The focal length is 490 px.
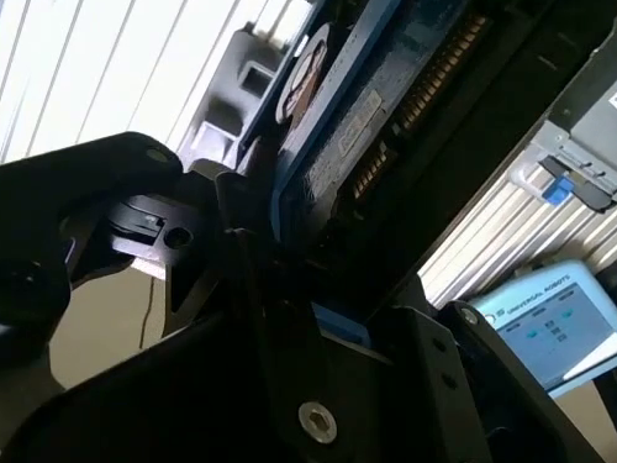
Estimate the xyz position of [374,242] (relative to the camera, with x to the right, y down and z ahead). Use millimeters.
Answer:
(13, 2, 99)

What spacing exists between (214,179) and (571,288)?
580 mm

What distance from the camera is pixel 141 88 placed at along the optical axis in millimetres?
457

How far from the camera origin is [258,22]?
1.416 ft

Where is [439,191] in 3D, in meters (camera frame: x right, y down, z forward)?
(0.025, -0.007, 0.092)

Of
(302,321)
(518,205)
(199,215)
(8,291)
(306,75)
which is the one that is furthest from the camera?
(518,205)

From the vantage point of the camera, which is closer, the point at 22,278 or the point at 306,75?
the point at 22,278

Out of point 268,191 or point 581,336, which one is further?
point 581,336

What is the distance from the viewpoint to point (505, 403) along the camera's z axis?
102 mm

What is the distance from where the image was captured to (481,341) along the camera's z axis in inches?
4.40

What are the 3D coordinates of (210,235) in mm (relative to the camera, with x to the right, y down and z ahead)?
(-21, 1, 104)

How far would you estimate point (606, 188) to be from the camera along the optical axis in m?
0.35

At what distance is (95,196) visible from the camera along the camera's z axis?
0.08m

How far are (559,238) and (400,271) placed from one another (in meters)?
0.56

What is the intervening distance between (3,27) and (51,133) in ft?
0.34

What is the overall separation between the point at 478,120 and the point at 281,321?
4.8 cm

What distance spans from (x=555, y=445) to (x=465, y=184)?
0.162 feet

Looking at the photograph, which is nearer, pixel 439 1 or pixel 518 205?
pixel 439 1

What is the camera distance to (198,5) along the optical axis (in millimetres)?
420

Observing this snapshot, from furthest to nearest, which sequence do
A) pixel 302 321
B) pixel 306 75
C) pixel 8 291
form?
pixel 306 75
pixel 302 321
pixel 8 291

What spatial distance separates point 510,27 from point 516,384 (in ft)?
0.23

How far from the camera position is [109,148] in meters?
0.10

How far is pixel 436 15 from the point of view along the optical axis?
89 mm
